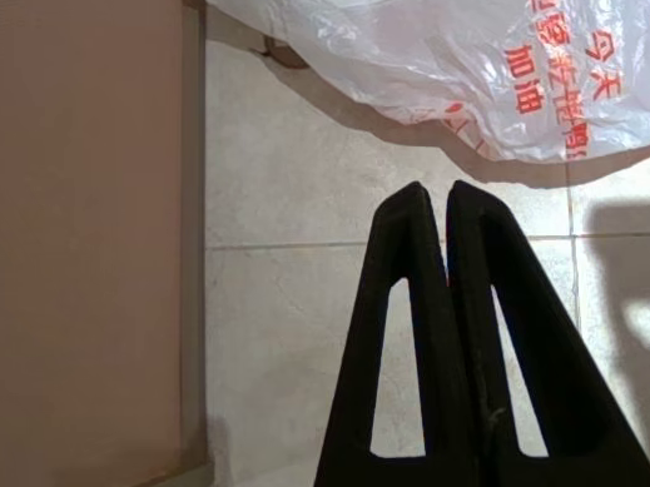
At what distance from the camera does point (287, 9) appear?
Estimated at 62 centimetres.

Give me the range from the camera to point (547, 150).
That's 59 centimetres.

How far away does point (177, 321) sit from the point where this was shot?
The depth is 61 centimetres.

